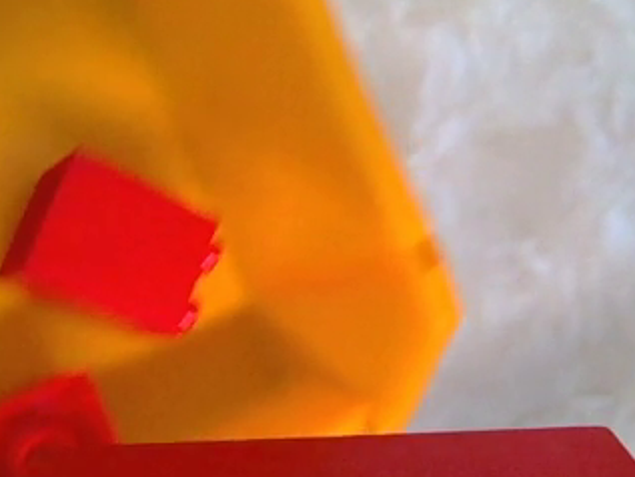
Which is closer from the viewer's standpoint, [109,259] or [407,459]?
[407,459]

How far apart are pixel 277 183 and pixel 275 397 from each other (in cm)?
6.8

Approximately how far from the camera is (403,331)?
0.19 m

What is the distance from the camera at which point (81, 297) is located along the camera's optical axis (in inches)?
7.07

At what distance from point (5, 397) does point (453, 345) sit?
14.7 cm

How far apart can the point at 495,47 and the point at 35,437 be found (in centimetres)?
21.1

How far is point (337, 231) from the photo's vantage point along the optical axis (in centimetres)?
19.1

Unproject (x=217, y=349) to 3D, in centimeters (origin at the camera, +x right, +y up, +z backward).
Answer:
(-2.9, -3.2, -22.5)

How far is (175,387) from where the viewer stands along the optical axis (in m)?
0.22

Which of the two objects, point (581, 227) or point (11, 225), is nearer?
point (11, 225)

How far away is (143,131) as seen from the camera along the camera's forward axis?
0.723ft

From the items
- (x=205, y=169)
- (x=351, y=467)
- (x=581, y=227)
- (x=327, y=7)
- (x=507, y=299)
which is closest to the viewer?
(x=351, y=467)

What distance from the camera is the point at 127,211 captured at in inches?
7.32

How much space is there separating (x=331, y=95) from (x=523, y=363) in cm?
15.8

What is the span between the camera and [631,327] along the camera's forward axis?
0.32 m

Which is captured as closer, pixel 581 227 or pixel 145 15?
pixel 145 15

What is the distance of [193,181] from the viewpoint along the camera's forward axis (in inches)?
8.89

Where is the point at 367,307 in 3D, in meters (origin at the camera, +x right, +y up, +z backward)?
(0.013, -0.017, -0.196)

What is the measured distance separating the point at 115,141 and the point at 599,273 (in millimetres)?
199

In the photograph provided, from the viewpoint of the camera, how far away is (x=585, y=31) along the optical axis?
1.062 ft

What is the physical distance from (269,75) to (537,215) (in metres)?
0.15

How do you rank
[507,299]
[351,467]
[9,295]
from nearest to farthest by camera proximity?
[351,467] → [9,295] → [507,299]

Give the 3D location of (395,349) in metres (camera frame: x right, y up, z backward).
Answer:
(0.019, -0.028, -0.194)
